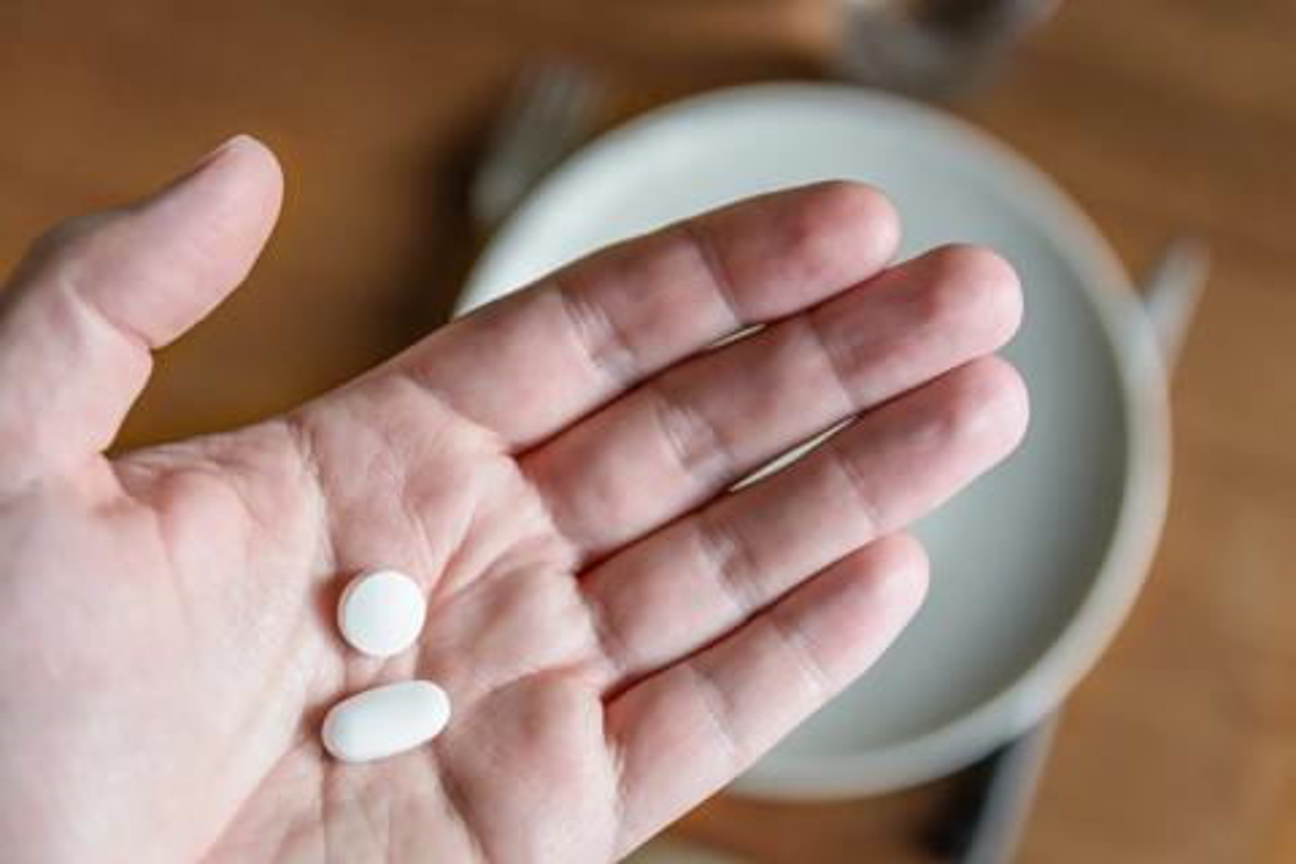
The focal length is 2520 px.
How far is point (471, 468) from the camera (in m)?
0.693
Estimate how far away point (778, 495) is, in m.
0.699
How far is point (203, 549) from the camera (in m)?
0.657
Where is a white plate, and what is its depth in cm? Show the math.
Location: (1008, 522)
Edge pixels: (754, 90), (1073, 684)
Size in the image = sqrt((1073 - 754)^2 + (684 - 90)^2) = 674 px
True size ≈ 21.5 cm
Distance = focal length * true size / size in the image = 2520 * 21.5 / 674 = 80.4 cm
